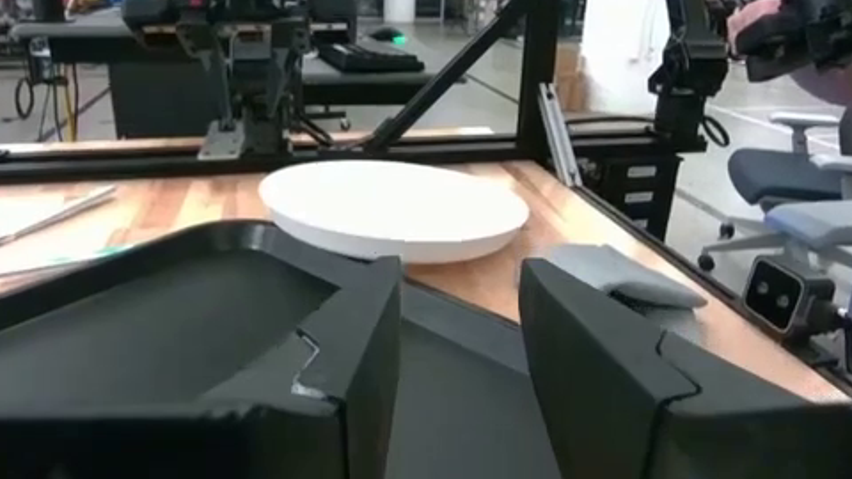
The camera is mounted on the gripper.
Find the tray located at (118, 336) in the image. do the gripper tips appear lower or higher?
higher
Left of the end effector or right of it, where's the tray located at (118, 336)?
left
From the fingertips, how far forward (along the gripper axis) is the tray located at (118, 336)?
about 9.9 in
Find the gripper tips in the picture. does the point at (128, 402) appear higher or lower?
lower
